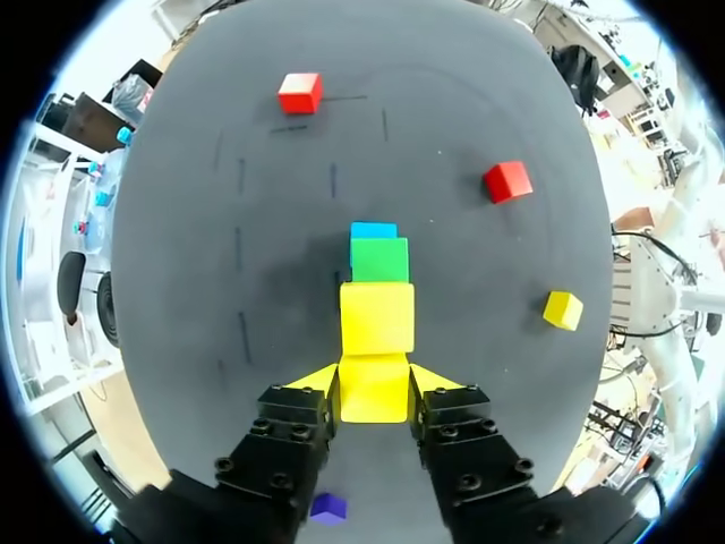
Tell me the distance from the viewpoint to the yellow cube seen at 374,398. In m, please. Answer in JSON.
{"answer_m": 0.097}

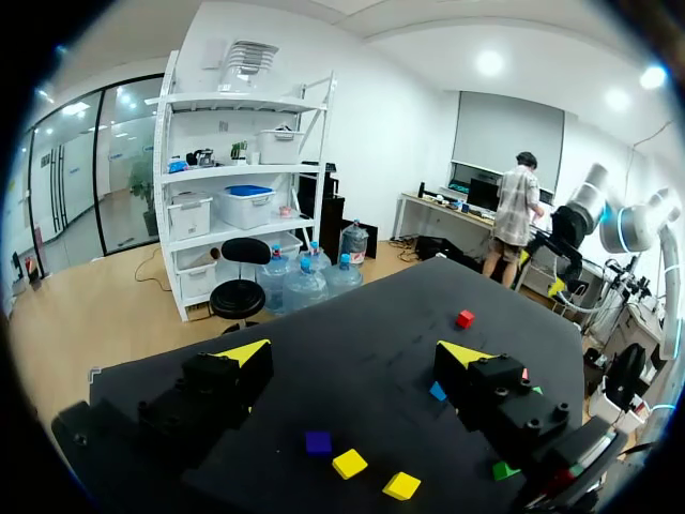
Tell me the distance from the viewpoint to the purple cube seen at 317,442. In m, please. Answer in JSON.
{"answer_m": 0.202}

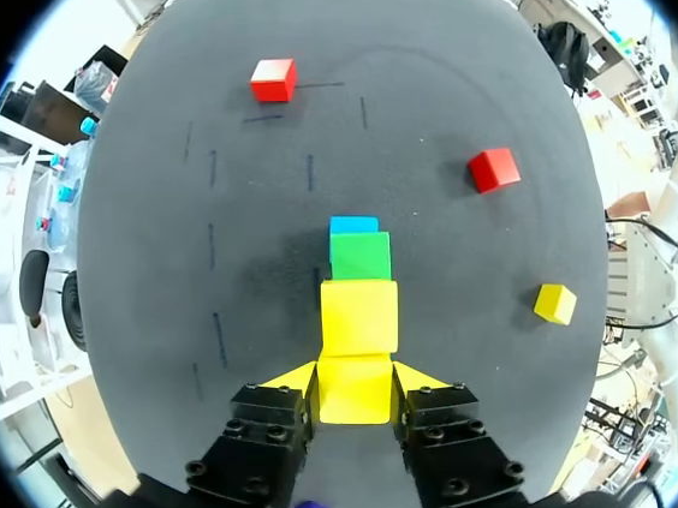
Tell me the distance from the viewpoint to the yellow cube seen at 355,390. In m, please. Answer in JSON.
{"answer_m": 0.094}

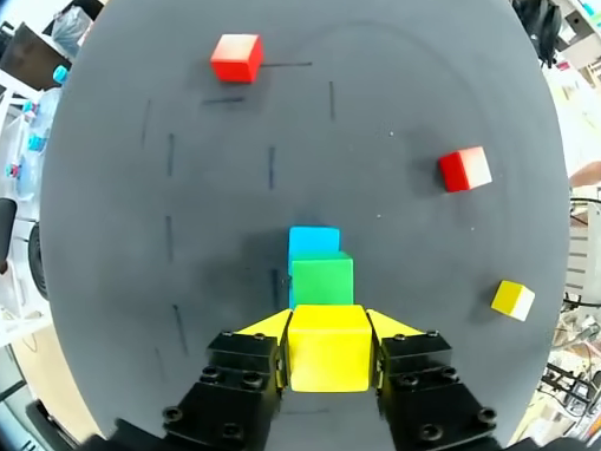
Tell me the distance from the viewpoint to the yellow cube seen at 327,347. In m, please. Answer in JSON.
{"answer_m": 0.083}

